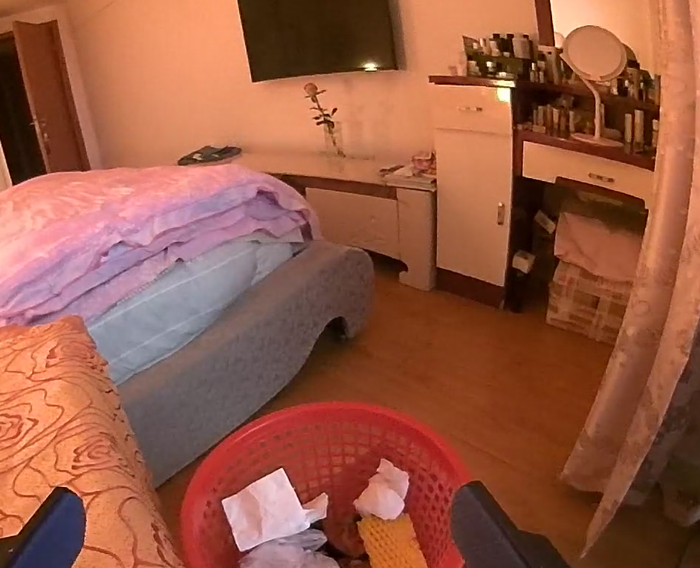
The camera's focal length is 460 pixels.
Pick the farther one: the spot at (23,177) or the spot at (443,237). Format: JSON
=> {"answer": "spot at (23,177)"}
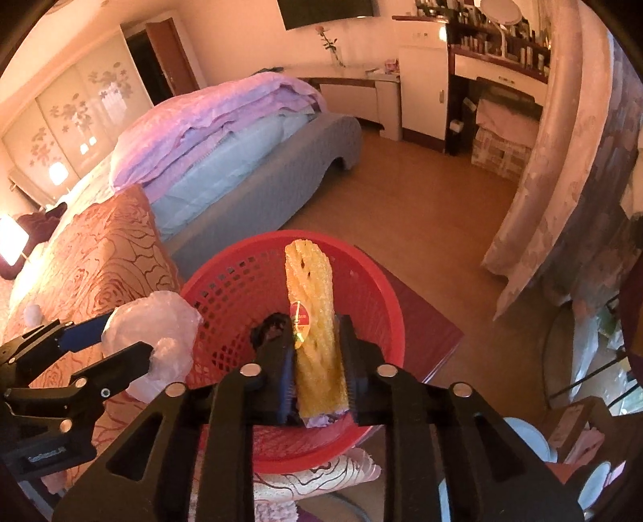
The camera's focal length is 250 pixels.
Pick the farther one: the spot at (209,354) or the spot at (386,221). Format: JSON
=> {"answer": "spot at (386,221)"}
